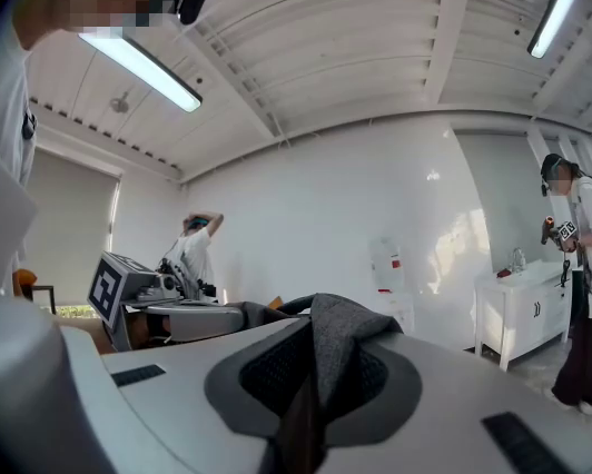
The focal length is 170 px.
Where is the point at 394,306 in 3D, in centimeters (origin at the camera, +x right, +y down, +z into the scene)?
(72.0, 52.8, 106.8)

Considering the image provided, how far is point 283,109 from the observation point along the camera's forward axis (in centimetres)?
160.0

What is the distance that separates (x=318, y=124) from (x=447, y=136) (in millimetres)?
1506

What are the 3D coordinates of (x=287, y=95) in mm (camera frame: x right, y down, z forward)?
(-124, -1454, 1416)

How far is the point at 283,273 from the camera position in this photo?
1.774m

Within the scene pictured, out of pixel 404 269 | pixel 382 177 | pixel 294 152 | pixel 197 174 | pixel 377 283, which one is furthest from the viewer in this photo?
pixel 197 174

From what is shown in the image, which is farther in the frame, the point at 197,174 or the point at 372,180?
the point at 197,174

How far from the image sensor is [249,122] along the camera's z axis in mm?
1736

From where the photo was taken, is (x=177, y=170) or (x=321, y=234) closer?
(x=321, y=234)

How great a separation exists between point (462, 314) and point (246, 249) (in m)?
2.395

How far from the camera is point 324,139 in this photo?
5.884 ft

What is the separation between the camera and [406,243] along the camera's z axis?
1351 millimetres

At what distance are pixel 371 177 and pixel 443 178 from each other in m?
0.770

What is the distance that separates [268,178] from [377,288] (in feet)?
5.605

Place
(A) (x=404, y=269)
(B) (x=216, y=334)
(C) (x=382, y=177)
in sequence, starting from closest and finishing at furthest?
(B) (x=216, y=334)
(A) (x=404, y=269)
(C) (x=382, y=177)

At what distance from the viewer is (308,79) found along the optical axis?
1237mm

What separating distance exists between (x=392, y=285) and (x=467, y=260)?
86.4cm

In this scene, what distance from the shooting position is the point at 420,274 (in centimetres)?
127.1

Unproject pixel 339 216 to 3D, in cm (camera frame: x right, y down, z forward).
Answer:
(43.7, -20.6, 162.0)

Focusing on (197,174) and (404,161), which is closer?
(404,161)

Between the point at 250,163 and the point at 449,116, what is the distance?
2638mm

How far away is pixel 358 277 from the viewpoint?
1.477 m

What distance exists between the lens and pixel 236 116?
162.1 cm
